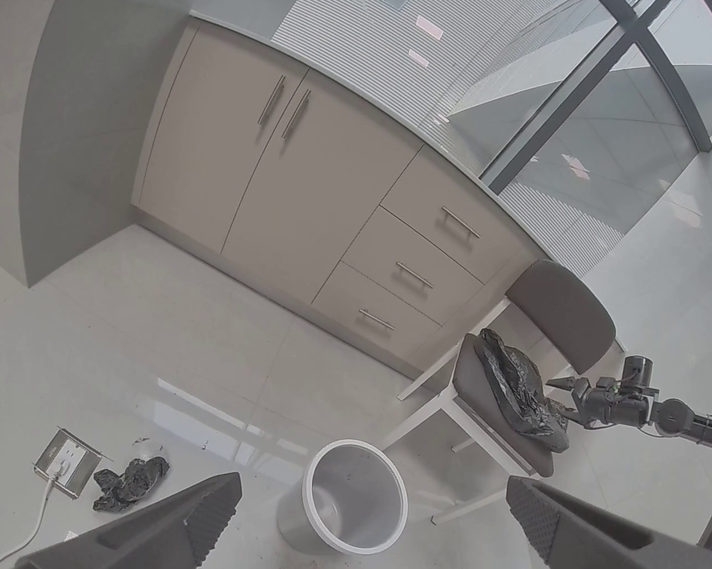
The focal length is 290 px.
1. Is the separation between point (560,224) and the camera under 300 centimetres? True or false?
true
2. Let me know the depth of point (310,191). Answer in cm. Tell me briefly.
The camera is separated from point (310,191) by 86.2 centimetres.
3. Measure how far point (310,191) and point (493,133) are from each other. Answer in cm. Tell me briefly.
The segment joining point (310,191) and point (493,133) has a length of 89.5 centimetres.
4. If I'm looking through this camera, how far away is point (547,349)? Answer in cm. Tell me briefly.
Relative to the camera, point (547,349) sits at a depth of 103.3 centimetres.
